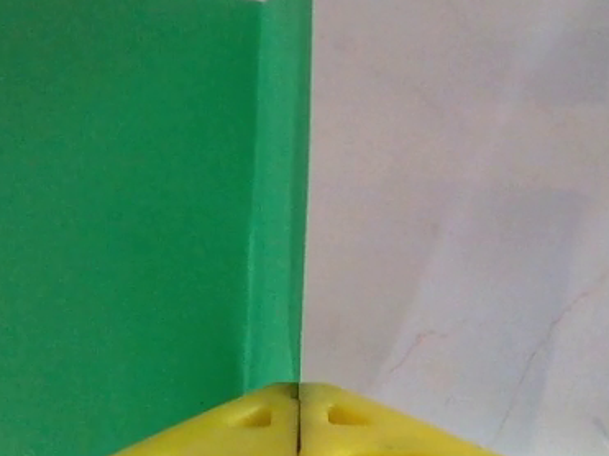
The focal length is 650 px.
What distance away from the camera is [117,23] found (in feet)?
0.461

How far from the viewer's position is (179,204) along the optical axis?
16.1 cm

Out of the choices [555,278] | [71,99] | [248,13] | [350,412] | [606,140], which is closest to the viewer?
[350,412]

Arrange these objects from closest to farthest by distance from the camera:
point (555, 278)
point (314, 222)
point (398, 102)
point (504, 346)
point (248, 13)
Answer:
point (248, 13), point (314, 222), point (398, 102), point (504, 346), point (555, 278)

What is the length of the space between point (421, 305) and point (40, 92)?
0.562 ft

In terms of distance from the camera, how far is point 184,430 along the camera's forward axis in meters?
0.078

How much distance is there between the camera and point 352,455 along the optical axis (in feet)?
0.239

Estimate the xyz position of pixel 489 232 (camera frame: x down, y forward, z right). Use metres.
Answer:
(0.001, 0.292, 0.083)

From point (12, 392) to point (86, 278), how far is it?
0.028 m

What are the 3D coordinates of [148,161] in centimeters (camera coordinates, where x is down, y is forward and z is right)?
(-1.6, 15.2, -3.7)

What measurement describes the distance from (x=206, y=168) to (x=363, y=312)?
89mm

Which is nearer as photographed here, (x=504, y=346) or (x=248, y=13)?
(x=248, y=13)

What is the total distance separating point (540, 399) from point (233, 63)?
0.285 m

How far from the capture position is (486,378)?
310 mm

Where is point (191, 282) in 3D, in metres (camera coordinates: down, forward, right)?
(0.014, 0.168, -0.029)

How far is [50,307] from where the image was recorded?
14.0cm

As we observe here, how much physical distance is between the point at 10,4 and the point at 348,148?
11.4 centimetres

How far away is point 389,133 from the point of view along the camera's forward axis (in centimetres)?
22.5

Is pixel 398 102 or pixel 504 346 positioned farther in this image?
pixel 504 346

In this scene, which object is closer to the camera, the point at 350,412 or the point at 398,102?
the point at 350,412

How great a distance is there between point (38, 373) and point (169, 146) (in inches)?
2.32

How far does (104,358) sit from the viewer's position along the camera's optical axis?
0.498 feet

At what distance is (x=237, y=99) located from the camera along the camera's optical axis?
0.170 m
